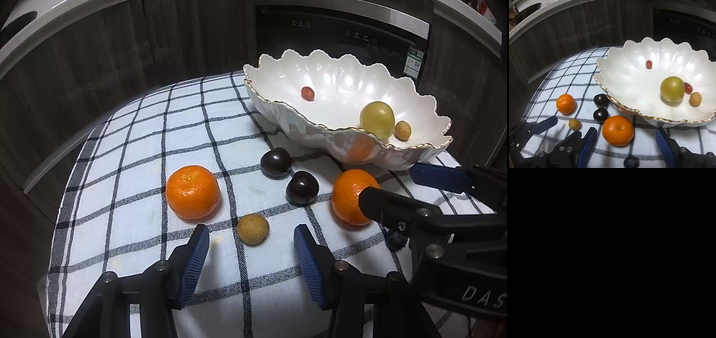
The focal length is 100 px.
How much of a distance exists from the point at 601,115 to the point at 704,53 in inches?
11.55

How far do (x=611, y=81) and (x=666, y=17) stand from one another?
22.64 inches

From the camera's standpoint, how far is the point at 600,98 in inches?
7.92

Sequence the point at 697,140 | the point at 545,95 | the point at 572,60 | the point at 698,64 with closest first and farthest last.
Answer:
1. the point at 697,140
2. the point at 698,64
3. the point at 545,95
4. the point at 572,60

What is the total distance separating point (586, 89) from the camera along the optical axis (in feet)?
0.85

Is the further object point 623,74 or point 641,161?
point 623,74

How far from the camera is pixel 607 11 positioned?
531 mm

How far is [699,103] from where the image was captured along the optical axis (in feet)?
0.45

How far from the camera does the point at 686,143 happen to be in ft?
0.36

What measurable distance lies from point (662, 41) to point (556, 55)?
0.60 m

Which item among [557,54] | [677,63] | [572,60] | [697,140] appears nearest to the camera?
[697,140]

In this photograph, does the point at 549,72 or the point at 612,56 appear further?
the point at 549,72

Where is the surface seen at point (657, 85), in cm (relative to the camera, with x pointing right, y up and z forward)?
(10.0, 0.0, 21.7)

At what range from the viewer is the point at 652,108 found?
172 millimetres

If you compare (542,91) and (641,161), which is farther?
(542,91)

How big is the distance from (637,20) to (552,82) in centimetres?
64.3

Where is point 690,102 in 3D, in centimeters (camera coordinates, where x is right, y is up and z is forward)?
(14.5, -2.9, 15.2)

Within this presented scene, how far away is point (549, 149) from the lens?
5.86 inches

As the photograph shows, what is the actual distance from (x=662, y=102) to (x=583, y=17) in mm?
615

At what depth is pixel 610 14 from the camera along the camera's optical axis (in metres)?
0.55

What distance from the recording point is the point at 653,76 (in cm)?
24.1

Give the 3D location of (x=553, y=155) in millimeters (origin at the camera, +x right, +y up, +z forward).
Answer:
(-54, -57, 63)

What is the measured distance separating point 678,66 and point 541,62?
2.433 ft
